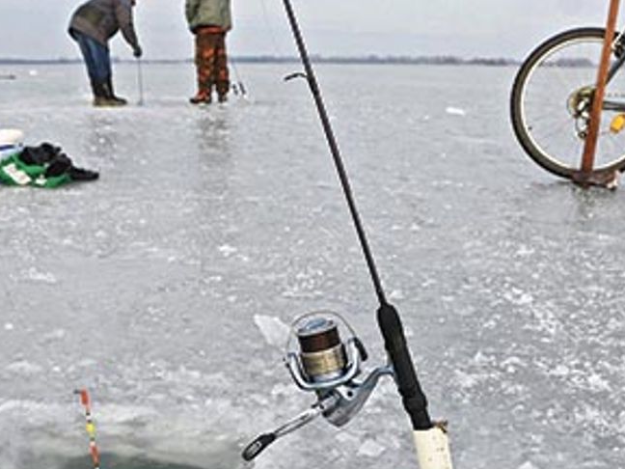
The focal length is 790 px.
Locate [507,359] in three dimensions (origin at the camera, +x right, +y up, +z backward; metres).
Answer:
(0.58, -0.37, -2.33)

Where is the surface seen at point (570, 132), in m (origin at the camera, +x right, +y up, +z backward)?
(1.80, 0.71, -5.46)

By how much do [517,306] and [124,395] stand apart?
141 centimetres

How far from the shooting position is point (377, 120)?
33.1ft

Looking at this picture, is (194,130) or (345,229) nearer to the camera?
(345,229)

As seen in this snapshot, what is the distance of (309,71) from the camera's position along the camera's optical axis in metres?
1.98

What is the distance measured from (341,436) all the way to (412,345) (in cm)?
61

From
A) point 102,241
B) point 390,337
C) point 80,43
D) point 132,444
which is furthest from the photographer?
point 80,43

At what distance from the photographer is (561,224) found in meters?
4.09

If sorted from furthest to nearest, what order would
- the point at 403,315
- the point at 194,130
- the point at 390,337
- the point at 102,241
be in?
1. the point at 194,130
2. the point at 102,241
3. the point at 403,315
4. the point at 390,337

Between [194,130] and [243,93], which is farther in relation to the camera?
[243,93]

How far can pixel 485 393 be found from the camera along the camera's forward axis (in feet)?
6.96

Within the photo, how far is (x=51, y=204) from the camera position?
4.54m

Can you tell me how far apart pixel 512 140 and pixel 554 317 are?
5.50 metres

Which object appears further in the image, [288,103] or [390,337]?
[288,103]

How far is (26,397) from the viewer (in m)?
2.13

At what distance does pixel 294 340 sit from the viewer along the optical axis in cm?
253

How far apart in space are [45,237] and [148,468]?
2164 millimetres

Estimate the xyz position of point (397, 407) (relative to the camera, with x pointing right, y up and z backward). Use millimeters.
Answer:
(224, -451, -2052)

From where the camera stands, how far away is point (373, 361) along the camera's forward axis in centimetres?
237

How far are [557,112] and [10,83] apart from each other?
57.2 feet

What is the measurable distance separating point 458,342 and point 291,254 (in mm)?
1172

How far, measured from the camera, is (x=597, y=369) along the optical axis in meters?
2.27
